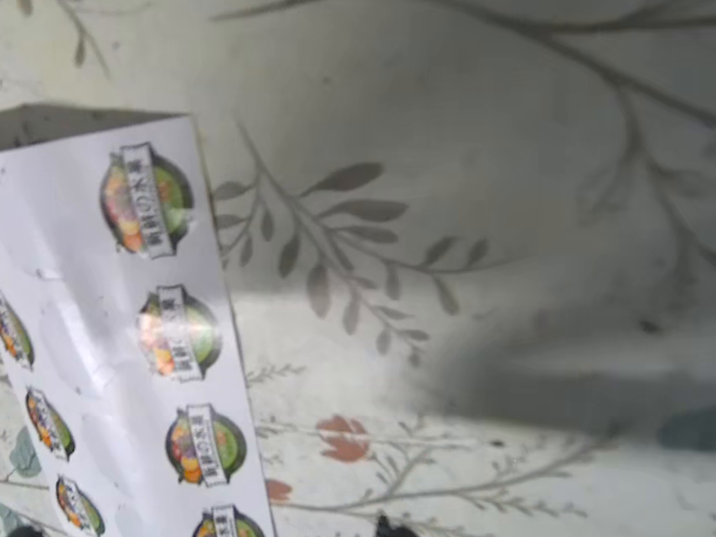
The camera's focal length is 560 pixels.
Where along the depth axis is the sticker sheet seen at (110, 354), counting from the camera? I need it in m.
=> Looks like 0.127 metres.
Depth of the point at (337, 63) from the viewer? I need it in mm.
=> Maybe 91 millimetres.
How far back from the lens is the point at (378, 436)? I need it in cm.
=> It's about 12.3 centimetres away.
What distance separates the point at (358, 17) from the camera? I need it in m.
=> Roughly 0.087 metres.
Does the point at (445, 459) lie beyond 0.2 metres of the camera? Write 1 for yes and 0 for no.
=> 0
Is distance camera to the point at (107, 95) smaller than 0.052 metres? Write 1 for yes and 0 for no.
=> 0
